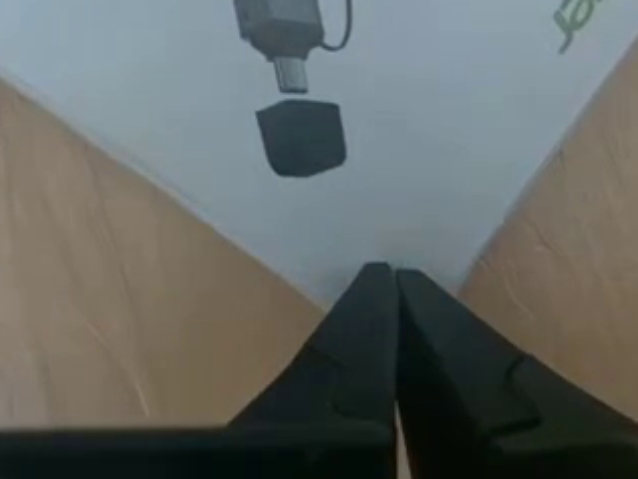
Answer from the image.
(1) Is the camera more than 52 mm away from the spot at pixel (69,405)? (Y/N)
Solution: Y
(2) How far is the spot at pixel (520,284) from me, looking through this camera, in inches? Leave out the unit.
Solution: 4.5
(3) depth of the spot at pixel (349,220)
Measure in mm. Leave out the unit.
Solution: 116
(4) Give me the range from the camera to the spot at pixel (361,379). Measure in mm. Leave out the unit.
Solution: 68
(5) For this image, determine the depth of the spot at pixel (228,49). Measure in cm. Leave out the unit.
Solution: 11.6
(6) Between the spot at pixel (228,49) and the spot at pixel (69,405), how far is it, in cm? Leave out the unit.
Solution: 7.3
